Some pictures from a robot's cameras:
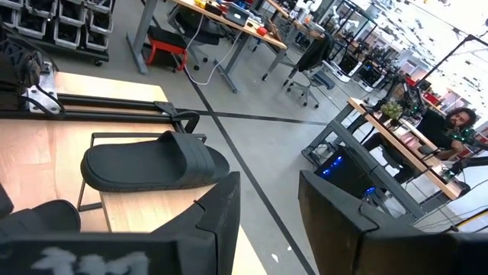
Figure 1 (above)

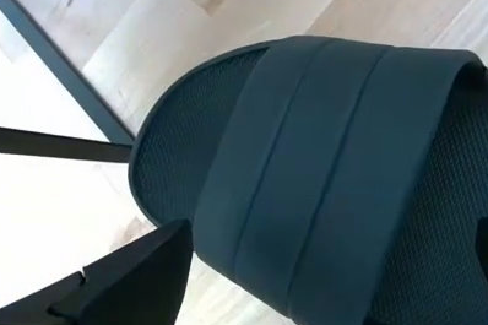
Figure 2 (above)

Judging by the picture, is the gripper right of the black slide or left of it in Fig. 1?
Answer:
right
